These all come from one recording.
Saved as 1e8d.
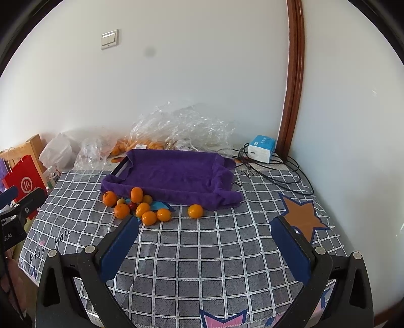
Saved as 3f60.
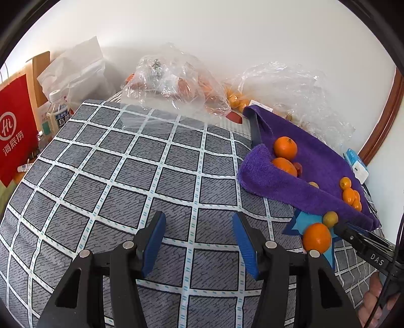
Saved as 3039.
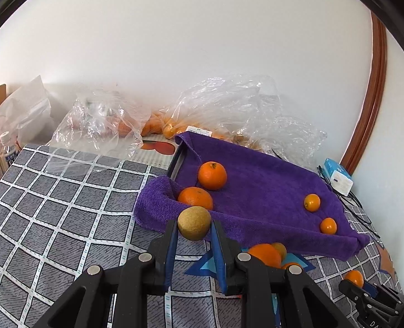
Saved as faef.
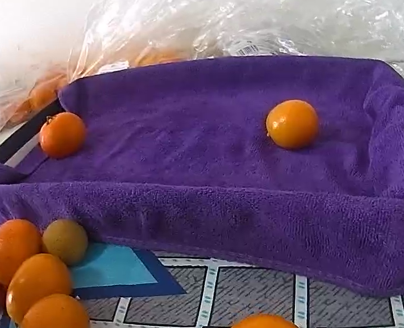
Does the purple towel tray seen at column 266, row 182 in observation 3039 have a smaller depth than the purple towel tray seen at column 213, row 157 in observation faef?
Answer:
no
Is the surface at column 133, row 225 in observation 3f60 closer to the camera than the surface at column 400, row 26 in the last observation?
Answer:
yes
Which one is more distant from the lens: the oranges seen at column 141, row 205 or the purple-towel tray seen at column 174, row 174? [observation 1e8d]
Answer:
the purple-towel tray
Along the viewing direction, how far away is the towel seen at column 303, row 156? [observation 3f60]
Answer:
27.0 centimeters
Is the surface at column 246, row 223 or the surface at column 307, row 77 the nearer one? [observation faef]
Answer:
the surface at column 246, row 223
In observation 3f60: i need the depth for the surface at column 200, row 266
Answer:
10.5 centimeters
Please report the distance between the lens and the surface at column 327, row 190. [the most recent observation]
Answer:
18.3 centimeters
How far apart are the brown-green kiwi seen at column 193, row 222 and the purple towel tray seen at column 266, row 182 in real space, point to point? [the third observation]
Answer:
23.9 centimeters
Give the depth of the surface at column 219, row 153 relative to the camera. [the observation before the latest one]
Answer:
33.2 centimeters
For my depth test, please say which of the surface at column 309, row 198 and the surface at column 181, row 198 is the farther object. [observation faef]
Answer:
the surface at column 181, row 198
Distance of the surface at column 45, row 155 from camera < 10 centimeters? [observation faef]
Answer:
no
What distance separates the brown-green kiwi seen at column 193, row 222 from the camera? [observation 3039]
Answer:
10.6 centimeters
